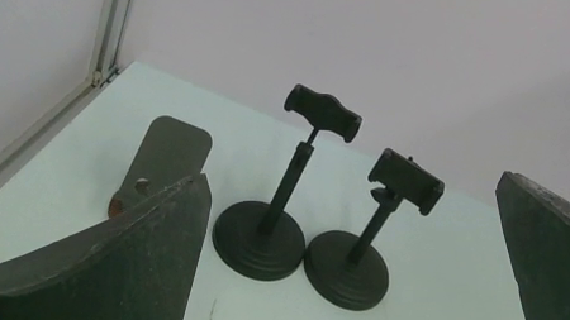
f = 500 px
Input: Which way to the grey plate stand at (x=165, y=161) from the tool tip, left or right?
Output: left
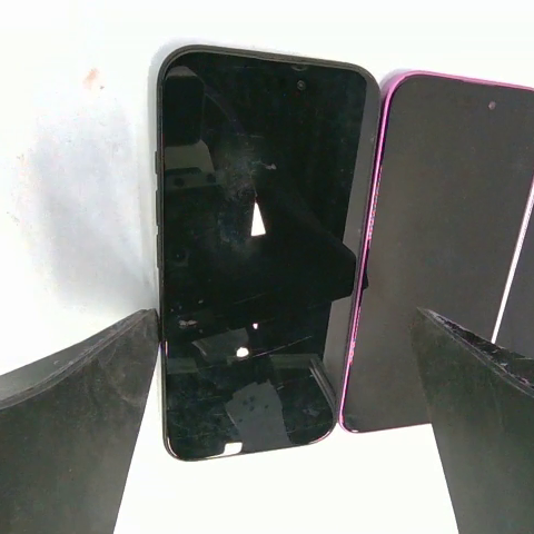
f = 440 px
Input: Which way to the pink-edged phone at (x=444, y=246) from the tool tip, left or right?
Output: right
